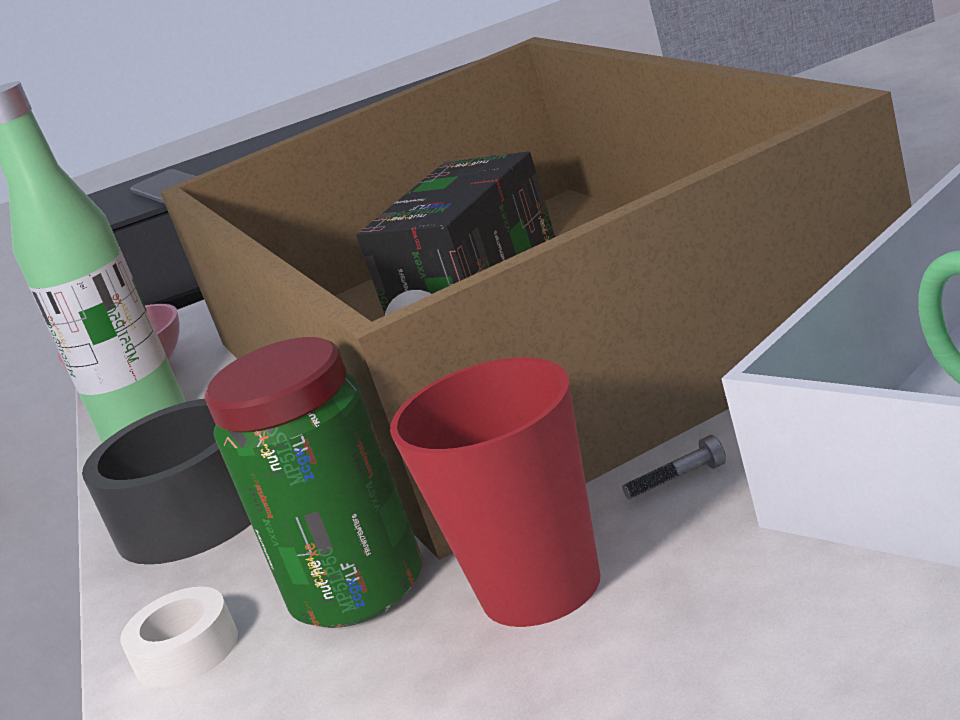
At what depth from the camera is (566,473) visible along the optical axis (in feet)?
1.927

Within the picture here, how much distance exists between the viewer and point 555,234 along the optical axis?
1.022m

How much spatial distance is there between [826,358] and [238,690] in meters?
0.300

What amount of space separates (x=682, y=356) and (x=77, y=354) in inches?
15.46

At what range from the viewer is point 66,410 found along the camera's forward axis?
3.092m

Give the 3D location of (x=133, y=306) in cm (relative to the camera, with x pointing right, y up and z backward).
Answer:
(-21.6, 3.3, -89.5)

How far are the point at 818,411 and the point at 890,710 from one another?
0.123 m

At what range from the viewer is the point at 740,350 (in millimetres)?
722

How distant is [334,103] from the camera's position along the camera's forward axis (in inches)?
196.33

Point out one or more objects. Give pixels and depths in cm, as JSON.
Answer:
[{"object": "bolt", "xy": [679, 467], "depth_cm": 67.3}, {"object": "cup", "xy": [506, 485], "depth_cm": 57.2}]

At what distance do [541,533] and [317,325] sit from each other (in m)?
0.177

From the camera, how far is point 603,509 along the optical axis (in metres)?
0.679

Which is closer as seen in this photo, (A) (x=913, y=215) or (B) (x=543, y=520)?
(B) (x=543, y=520)

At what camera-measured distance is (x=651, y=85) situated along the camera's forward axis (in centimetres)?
91.4

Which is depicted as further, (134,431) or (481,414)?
(134,431)

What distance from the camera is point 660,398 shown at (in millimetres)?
710

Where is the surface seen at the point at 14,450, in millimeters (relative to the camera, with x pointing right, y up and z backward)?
(-964, -187, -2974)

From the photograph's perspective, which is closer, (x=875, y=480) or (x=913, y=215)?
(x=875, y=480)
